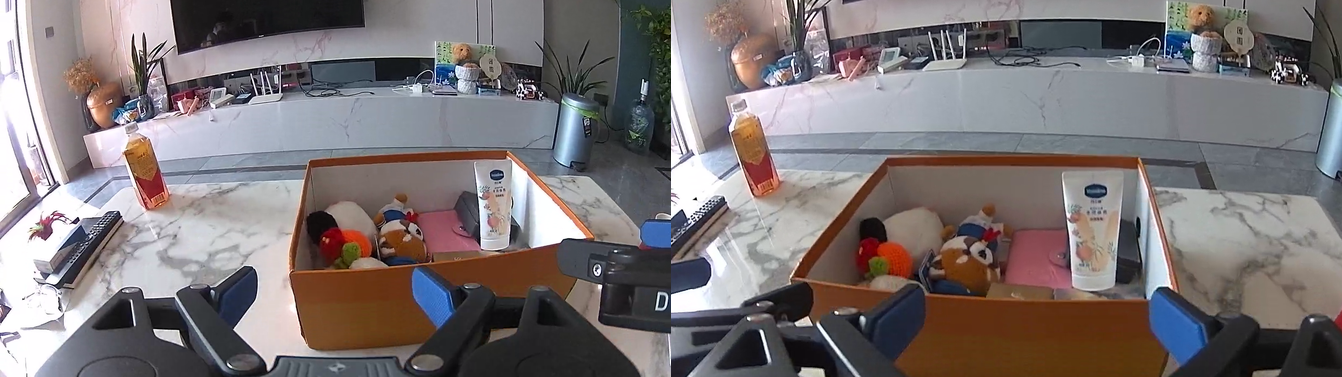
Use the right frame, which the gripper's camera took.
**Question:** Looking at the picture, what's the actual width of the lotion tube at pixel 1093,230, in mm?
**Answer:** 49mm

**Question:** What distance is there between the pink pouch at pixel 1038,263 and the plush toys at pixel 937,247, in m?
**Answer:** 0.108m

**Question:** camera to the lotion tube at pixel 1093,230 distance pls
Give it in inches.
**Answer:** 14.8in

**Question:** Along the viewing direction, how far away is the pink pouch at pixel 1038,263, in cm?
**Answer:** 43.3cm

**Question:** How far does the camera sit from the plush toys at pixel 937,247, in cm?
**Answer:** 40.6cm

